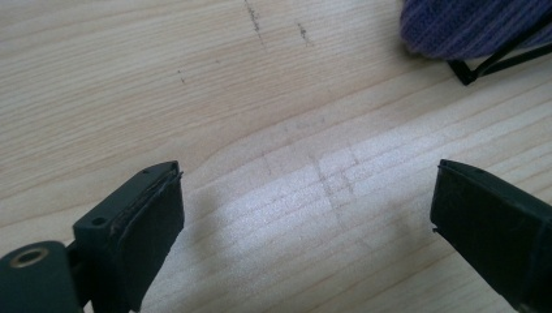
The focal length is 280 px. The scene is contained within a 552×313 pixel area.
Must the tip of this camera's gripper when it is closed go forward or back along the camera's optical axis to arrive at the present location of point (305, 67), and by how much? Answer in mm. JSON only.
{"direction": "forward", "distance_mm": 21}

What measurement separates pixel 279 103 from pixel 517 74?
11.1 centimetres

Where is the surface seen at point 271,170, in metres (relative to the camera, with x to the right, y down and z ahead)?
(-0.002, 0.006, 0.119)

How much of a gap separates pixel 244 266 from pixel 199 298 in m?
0.02

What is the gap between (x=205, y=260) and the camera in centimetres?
10.8

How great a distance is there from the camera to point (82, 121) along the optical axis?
0.13 meters

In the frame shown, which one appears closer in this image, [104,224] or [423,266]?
[104,224]

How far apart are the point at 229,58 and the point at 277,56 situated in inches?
0.93

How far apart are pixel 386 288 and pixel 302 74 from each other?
96 mm

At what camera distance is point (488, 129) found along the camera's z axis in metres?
0.12

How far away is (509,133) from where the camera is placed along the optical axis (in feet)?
0.39

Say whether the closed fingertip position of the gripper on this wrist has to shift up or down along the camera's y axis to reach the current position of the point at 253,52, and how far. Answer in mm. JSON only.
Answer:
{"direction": "up", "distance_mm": 58}

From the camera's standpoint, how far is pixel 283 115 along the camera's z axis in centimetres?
12.7

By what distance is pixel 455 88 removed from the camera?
12.8 centimetres

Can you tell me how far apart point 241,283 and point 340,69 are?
0.336 ft

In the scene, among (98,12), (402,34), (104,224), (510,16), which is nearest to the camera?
(104,224)

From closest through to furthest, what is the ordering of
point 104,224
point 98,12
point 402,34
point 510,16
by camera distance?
1. point 104,224
2. point 510,16
3. point 402,34
4. point 98,12

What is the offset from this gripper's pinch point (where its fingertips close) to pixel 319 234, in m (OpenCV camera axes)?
(0.007, 0.023, -0.004)

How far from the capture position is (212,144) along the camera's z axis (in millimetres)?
123

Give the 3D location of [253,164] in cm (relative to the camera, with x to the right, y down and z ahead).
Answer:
(-1.0, 0.3, 12.0)

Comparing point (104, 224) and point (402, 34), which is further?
point (402, 34)

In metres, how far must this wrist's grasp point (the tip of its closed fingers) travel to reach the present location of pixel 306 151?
0.01

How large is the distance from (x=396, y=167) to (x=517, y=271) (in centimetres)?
5.8

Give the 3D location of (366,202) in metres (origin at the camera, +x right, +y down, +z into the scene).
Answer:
(0.036, 0.018, 0.113)

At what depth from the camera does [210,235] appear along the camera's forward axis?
0.11 m

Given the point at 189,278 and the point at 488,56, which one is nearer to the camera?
the point at 189,278

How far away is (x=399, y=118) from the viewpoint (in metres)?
0.12
